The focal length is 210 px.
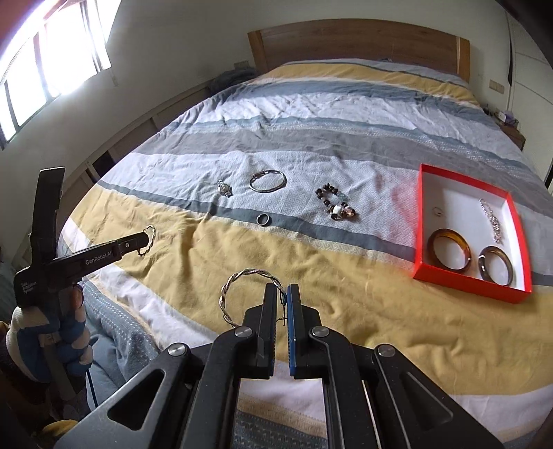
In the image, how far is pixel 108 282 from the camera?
304 millimetres

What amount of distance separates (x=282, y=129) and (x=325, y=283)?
0.48 metres

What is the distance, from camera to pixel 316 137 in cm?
48.2

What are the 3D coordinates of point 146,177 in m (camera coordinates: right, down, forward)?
(-0.408, -0.177, 0.534)

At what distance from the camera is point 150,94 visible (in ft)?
3.78

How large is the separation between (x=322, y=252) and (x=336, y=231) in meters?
0.04

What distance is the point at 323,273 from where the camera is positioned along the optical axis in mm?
254

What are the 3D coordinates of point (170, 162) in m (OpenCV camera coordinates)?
(-0.339, -0.222, 0.561)

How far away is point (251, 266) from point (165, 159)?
541mm

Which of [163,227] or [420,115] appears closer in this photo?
[163,227]

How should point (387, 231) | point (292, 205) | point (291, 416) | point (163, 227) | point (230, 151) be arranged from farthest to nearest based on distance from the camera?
point (230, 151), point (163, 227), point (292, 205), point (387, 231), point (291, 416)

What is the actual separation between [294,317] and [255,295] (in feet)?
0.55

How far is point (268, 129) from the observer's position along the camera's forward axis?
57.5 cm

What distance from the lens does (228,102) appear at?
3.202 ft

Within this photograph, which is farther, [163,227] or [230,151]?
[230,151]

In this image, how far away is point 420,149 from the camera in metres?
0.40

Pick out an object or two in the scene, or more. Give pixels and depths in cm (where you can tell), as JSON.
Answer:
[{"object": "amber bangle", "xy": [448, 249]}, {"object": "dark band ring", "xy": [263, 218]}, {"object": "wristwatch", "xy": [224, 188], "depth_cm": 40.8}, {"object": "small ring", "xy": [437, 211]}, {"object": "thin silver bangle", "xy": [268, 180]}, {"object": "darker bangle", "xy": [496, 265]}]

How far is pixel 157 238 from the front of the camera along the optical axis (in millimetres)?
353
